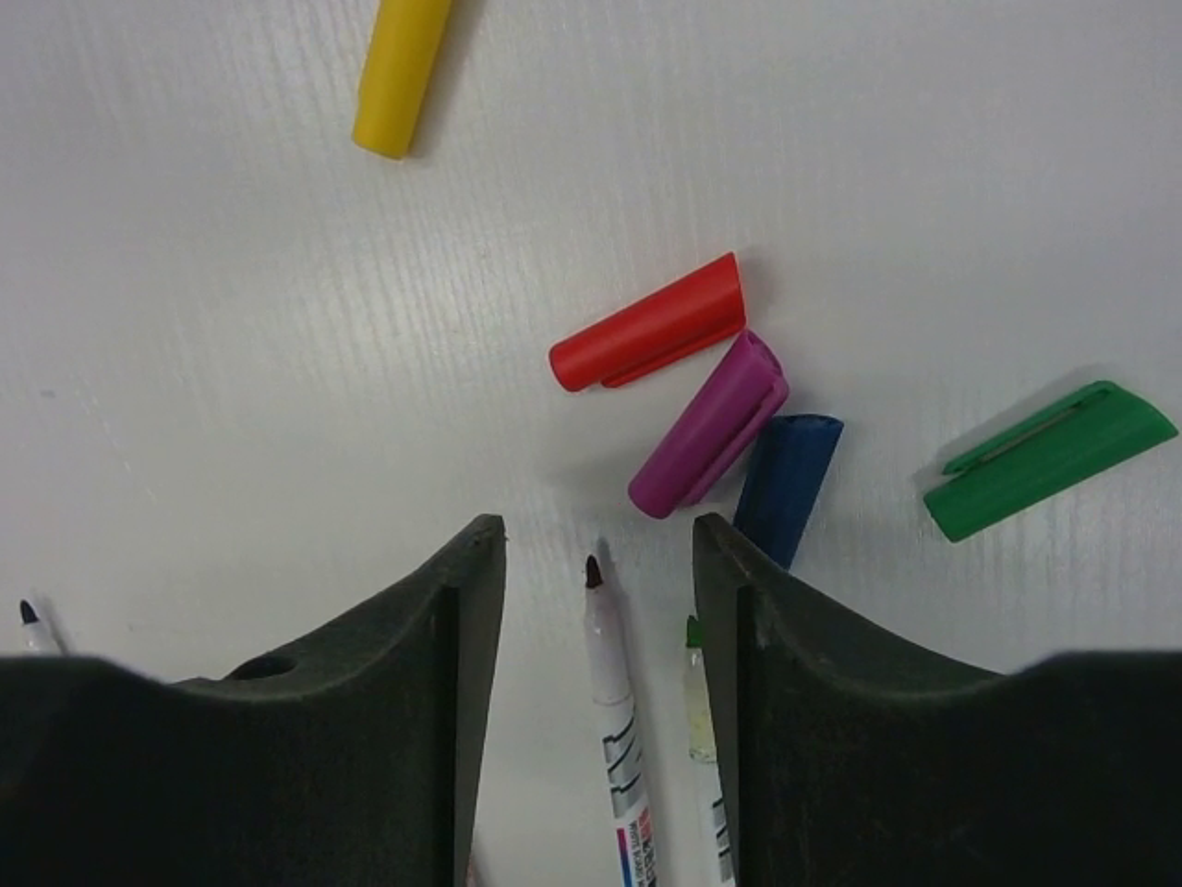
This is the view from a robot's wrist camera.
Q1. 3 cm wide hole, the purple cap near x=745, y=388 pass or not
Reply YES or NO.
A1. YES

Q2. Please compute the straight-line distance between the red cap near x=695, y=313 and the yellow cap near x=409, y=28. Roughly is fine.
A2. 8 cm

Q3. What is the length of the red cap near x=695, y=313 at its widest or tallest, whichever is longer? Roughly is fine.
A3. 4 cm

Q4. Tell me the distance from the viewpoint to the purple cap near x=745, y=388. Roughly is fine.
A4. 14 cm

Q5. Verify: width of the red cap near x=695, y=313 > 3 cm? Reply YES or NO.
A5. NO

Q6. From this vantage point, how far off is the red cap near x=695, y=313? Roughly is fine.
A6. 14 cm

